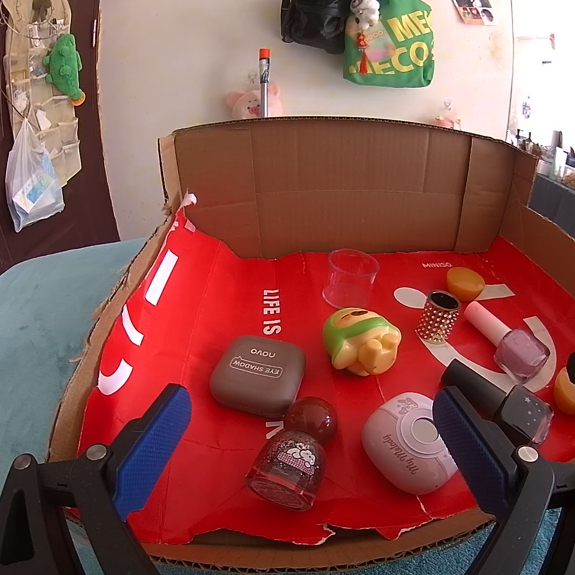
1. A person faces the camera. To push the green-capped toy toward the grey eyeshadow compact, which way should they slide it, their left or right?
right
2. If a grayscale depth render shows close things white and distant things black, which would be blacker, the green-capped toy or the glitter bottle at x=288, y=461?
the green-capped toy
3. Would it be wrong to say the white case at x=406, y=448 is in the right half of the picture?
no
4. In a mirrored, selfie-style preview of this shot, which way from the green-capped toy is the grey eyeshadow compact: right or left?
right
